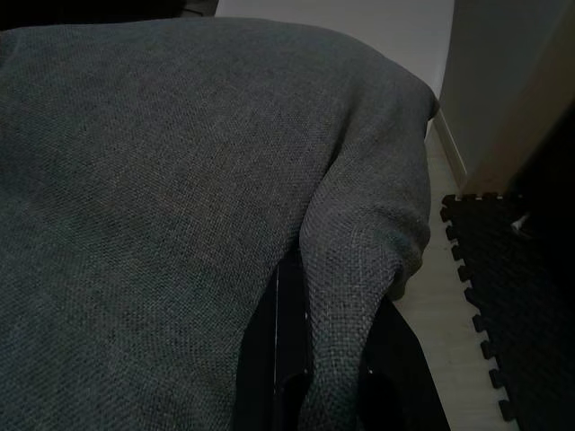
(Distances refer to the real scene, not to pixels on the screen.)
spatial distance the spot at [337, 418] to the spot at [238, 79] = 11 cm
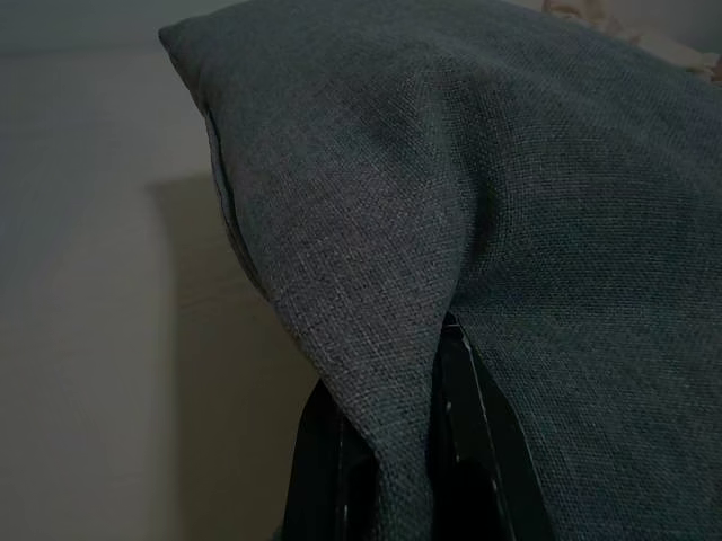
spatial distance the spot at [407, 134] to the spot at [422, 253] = 3 cm
